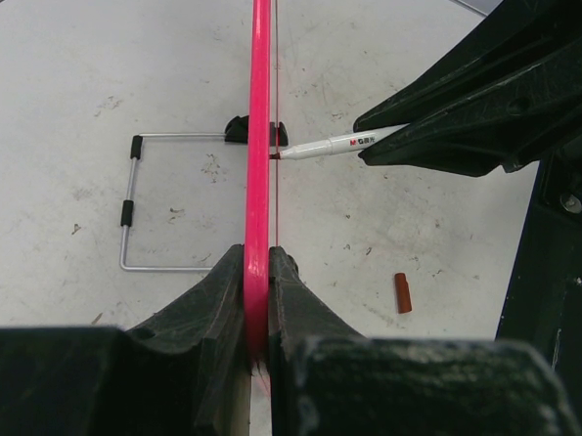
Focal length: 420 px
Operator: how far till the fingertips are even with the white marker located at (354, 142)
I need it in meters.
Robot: approximately 0.091 m
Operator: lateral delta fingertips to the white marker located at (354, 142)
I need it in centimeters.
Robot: right by 4.8 cm
